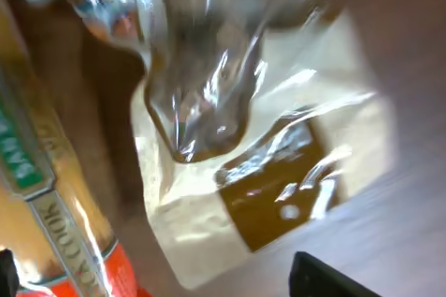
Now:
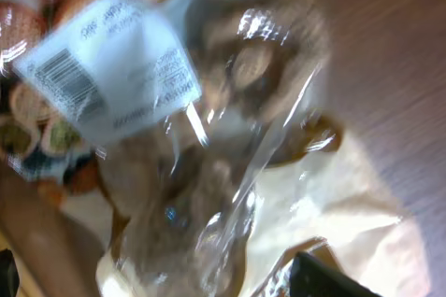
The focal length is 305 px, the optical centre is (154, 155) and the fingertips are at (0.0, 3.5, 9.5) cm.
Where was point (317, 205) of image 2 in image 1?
[312, 71]
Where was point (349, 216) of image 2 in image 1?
[335, 85]
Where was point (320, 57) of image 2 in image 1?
out of view
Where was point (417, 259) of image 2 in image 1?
[385, 134]
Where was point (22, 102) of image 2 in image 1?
out of view
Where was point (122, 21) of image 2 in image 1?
out of view
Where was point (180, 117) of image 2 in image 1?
out of view
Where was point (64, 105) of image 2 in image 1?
out of view
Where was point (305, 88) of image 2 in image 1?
out of view
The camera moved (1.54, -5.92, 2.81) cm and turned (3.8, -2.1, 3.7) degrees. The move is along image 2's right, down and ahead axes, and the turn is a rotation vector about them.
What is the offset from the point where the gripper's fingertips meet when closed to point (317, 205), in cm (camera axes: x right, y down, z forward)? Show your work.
Match in image 1: (312, 71)
Lens distortion: small
Corrected for the turn = (312, 71) rotated by (-3.8, 2.1, -3.7) degrees = (318, 81)
Parallax in y = 81 - 205 = -124 px
Pixels from centre = 81 - 155 = -74 px
Depth = (focal length * move down - pixels from centre * move ahead) / parallax = (305 * (-5.92) - (-74) * 2.81) / (-124) = (-1805.6 - (-207.94)) / (-124) = -1597.66 / (-124) = 12.9 cm
Right of the camera = (x - centre x) * depth / focal length = (317 - 154) * 12.9 / 305 = 6.9 cm
Down from the camera = (y - centre y) * depth / focal length = (205 - 155) * 12.9 / 305 = 2.1 cm
From the fingertips = (right, down, depth) - fingertips = (6.9, 2.1, 12.9) - (0.0, 3.5, 9.5) = (6.9, -1.4, 3.4) cm
Between the fingers? no
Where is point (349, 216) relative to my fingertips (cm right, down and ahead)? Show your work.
Match in image 1: (335, 85)
Lens distortion: small
Corrected for the turn = (335, 85) rotated by (-3.8, 2.1, -3.7) degrees = (343, 93)
Parallax in y = 93 - 216 = -123 px
Pixels from centre = 93 - 155 = -62 px
Depth = (focal length * move down - pixels from centre * move ahead) / parallax = (305 * (-5.92) - (-62) * 2.81) / (-123) = (-1805.6 - (-174.22)) / (-123) = -1631.38 / (-123) = 13.3 cm
Right of the camera = (x - centre x) * depth / focal length = (349 - 154) * 13.3 / 305 = 8.5 cm
Down from the camera = (y - centre y) * depth / focal length = (216 - 155) * 13.3 / 305 = 2.7 cm
From the fingertips = (right, down, depth) - fingertips = (8.5, 2.7, 13.3) - (0.0, 3.5, 9.5) = (8.5, -0.8, 3.8) cm
Between the fingers? no
